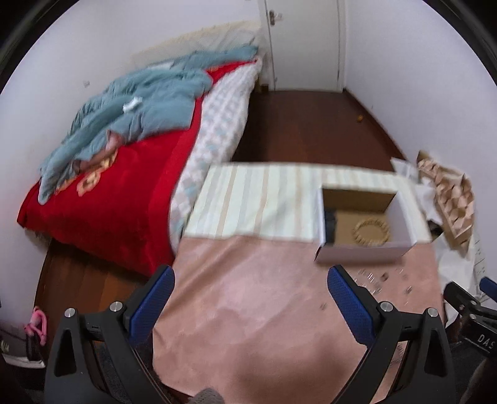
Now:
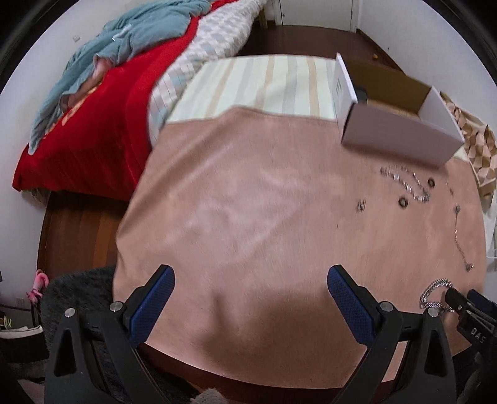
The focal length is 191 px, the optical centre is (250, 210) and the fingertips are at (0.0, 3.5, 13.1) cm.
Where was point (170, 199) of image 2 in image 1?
[196, 301]
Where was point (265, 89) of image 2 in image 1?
[261, 213]
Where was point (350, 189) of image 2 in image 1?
[317, 295]
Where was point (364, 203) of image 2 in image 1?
[326, 304]
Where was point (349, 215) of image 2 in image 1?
[315, 312]
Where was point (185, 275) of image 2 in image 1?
[210, 349]
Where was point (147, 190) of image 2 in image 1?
[179, 293]
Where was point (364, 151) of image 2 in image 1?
[331, 264]
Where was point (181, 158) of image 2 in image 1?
[202, 273]
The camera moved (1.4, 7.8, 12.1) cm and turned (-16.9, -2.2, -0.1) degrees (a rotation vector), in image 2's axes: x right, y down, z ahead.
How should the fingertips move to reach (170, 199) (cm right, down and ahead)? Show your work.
Same point in image 1: (196, 301)
Lens distortion: too large to triangulate
Depth by eye: about 21.5 cm
Right of the camera: about -9.6 cm
Down from the camera: about -1.4 cm
Offset = (right, down, depth) - fingertips = (-9.6, -1.4, 21.5) - (0.0, 3.5, 13.1) = (-9.6, -4.9, 8.4) cm
Between the fingers? no
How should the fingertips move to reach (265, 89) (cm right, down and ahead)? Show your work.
Same point in image 1: (261, 213)
Lens distortion: too large to triangulate
Depth by eye: about 24.4 cm
Right of the camera: about 2.3 cm
Down from the camera: about -18.2 cm
Offset = (right, down, depth) - fingertips = (2.3, -18.2, 24.4) - (0.0, 3.5, 13.1) = (2.3, -21.7, 11.3) cm
Between the fingers? no
